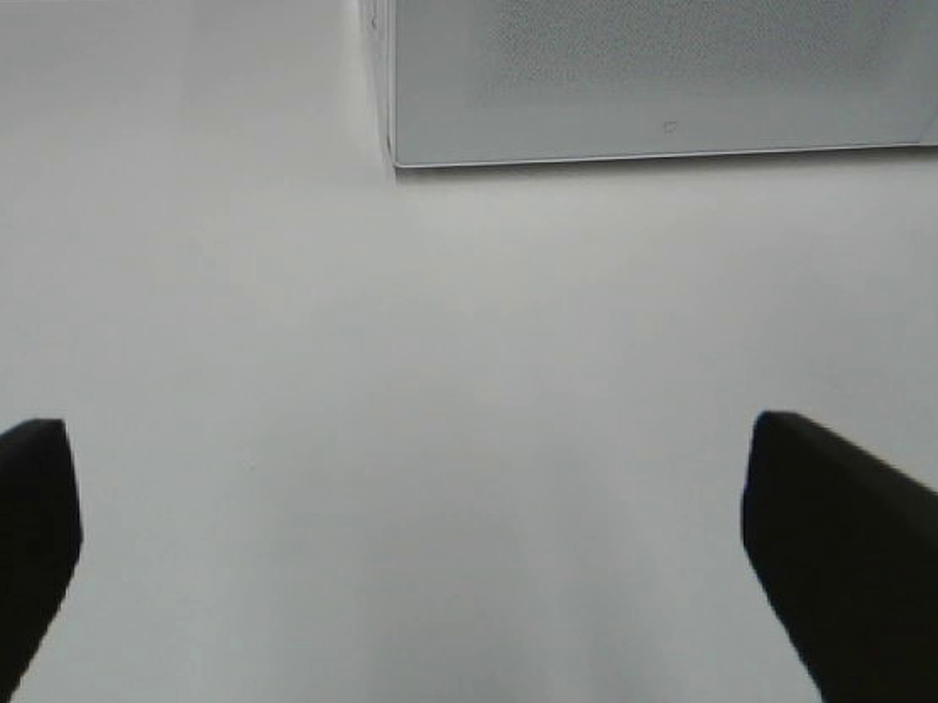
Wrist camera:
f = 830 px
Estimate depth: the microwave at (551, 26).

0.429 m

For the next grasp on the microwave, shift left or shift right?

right

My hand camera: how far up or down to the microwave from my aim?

up by 0.033 m

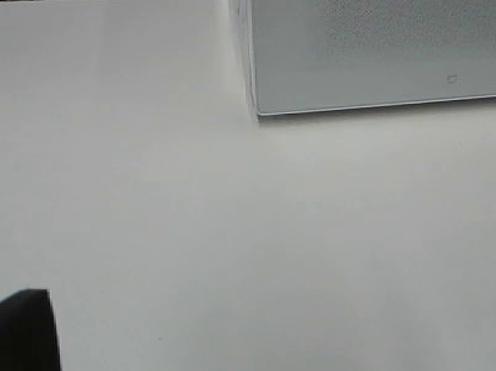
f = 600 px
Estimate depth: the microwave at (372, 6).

0.447 m

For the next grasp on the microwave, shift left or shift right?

right

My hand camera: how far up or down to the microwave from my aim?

up by 0.030 m

